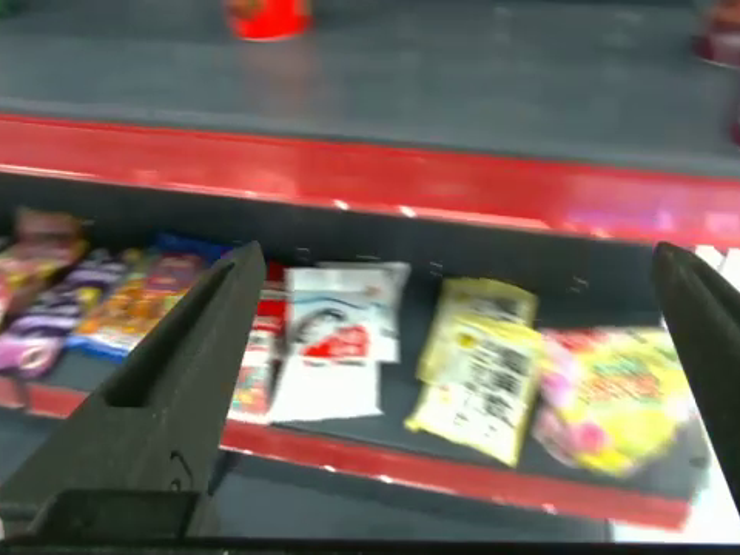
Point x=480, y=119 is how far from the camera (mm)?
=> 320mm
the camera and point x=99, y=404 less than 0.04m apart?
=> nope
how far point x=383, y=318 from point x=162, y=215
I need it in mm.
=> 425mm
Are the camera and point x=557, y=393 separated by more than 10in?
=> yep
